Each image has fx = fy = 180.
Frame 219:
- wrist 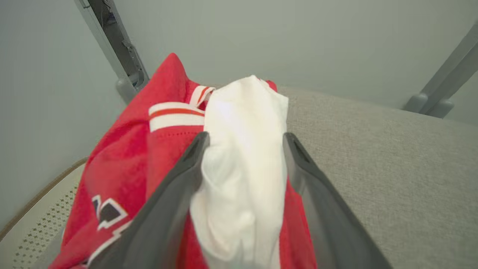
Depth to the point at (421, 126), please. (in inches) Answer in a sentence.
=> The camera sees the point at (421, 126) at a depth of 9.1 inches.
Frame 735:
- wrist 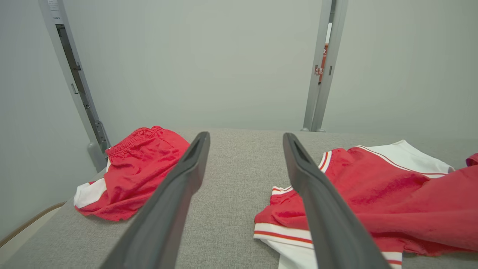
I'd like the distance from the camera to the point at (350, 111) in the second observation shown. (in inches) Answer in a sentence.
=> The picture puts the point at (350, 111) in the second observation shown at a depth of 28.1 inches.
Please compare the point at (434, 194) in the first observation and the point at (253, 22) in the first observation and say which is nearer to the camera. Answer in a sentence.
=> Between the point at (434, 194) in the first observation and the point at (253, 22) in the first observation, the one that comes first in depth is the point at (434, 194) in the first observation.
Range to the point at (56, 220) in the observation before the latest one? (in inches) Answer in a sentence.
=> The camera sees the point at (56, 220) in the observation before the latest one at a depth of 16.3 inches.
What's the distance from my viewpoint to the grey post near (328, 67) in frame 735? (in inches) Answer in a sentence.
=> Relative to the camera, the grey post near (328, 67) in frame 735 sits at a depth of 25.8 inches.
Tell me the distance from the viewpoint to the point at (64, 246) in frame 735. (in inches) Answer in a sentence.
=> The point at (64, 246) in frame 735 has a depth from the camera of 8.4 inches.
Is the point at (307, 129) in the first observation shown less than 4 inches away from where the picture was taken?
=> no
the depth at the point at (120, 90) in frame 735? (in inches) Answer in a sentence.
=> Relative to the camera, the point at (120, 90) in frame 735 sits at a depth of 30.7 inches.
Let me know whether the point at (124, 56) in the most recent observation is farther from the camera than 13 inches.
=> yes
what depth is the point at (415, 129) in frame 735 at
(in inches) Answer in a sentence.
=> The camera's distance to the point at (415, 129) in frame 735 comes out to 28.1 inches.
